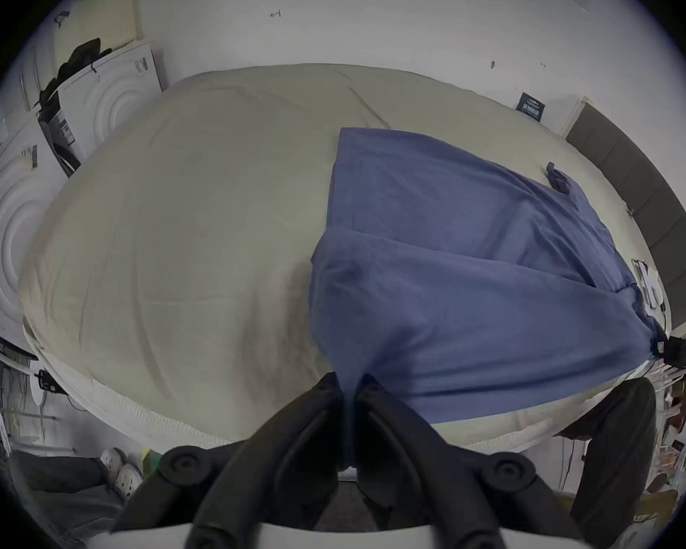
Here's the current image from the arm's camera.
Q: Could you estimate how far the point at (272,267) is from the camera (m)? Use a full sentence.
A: Relative to the camera, the point at (272,267) sits at a depth of 0.18m.
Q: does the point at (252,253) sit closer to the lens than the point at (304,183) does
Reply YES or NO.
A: YES
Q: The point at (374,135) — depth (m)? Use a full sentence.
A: From the viewpoint of this photo, the point at (374,135) is 0.26m away.
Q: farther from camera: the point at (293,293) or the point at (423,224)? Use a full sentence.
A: Of the pair the point at (293,293) and the point at (423,224), the one farther out is the point at (423,224).
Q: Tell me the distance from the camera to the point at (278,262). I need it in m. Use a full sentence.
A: The photo places the point at (278,262) at a depth of 0.18m.
